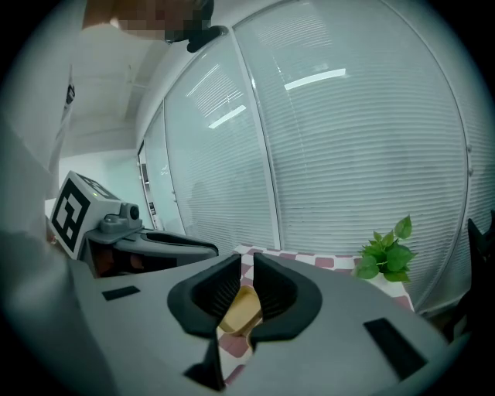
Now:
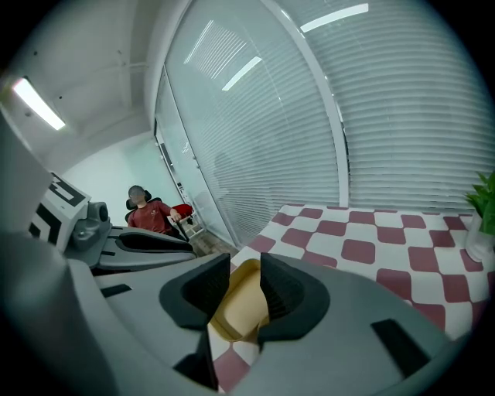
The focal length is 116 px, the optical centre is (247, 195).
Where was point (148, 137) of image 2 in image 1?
[131, 154]
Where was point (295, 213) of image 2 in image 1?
[245, 251]
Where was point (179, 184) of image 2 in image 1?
[151, 206]
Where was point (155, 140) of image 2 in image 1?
[137, 159]
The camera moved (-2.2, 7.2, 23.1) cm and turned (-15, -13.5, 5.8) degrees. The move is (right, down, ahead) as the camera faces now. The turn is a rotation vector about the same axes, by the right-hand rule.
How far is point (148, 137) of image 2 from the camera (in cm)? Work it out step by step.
Match in image 1: (131, 154)
Lens distortion: too large to triangulate
Depth ≈ 209.1 cm
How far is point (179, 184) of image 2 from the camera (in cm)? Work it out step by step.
Match in image 1: (151, 206)
Lens distortion: too large to triangulate
Depth ≈ 250.8 cm
